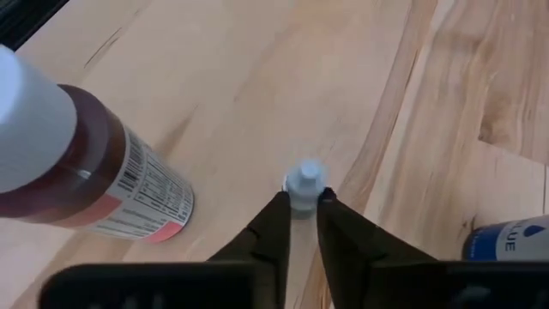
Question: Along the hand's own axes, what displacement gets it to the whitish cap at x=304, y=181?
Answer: Approximately 0.000 meters left, 0.006 meters up and 0.006 meters forward.

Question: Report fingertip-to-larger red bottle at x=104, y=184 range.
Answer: The gap is 0.069 meters.

